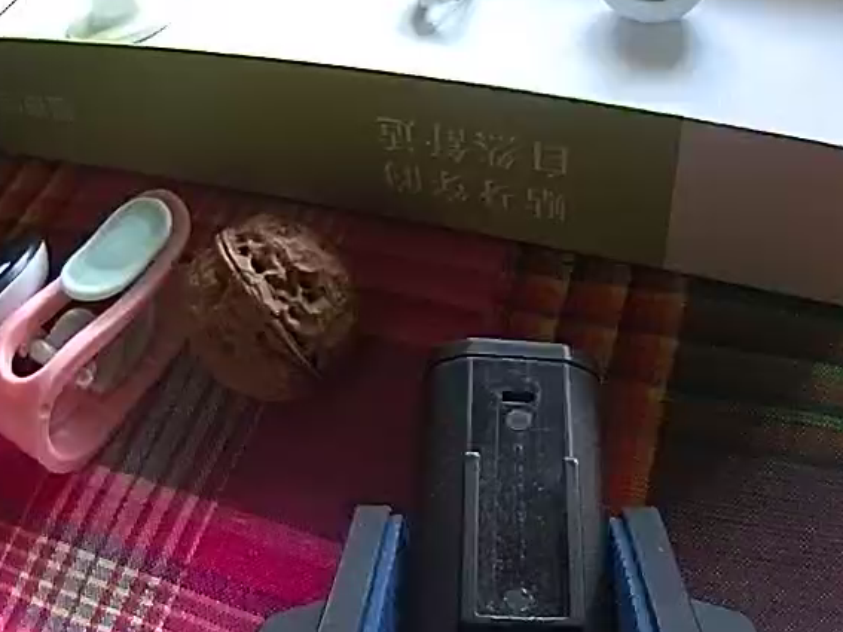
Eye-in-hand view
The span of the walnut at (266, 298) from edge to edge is 0.027 meters.
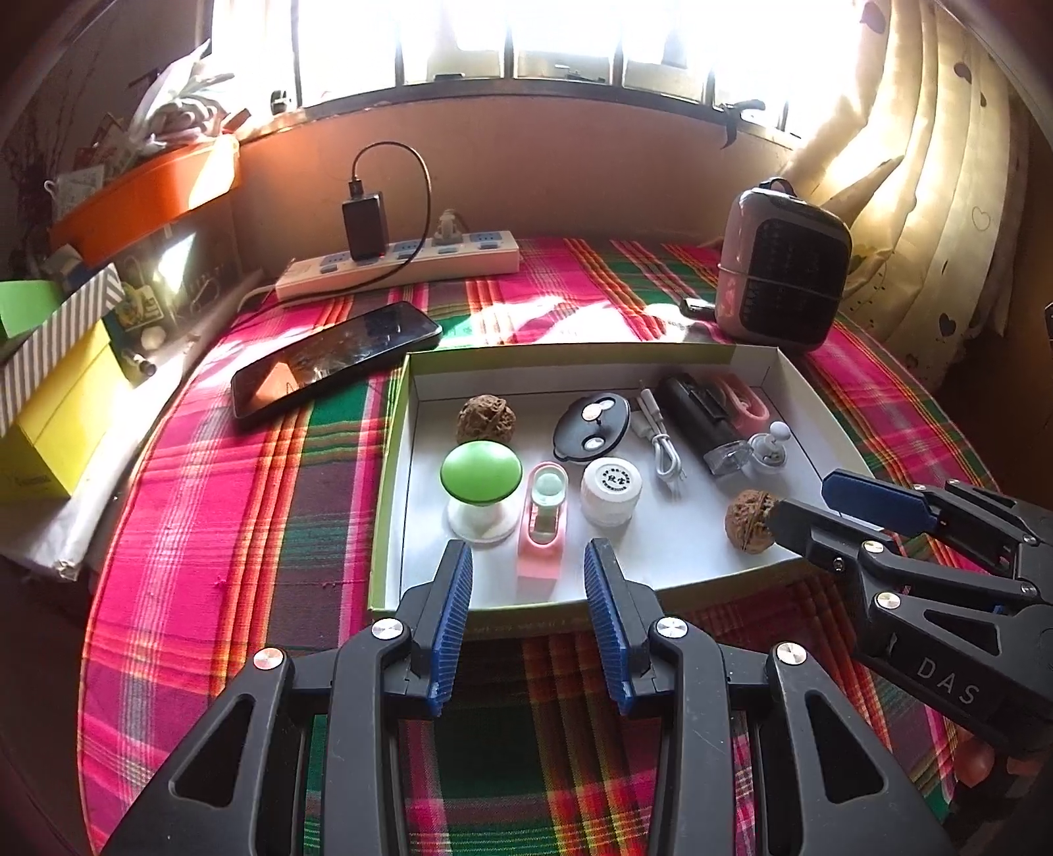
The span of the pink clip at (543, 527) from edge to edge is 0.017 meters.
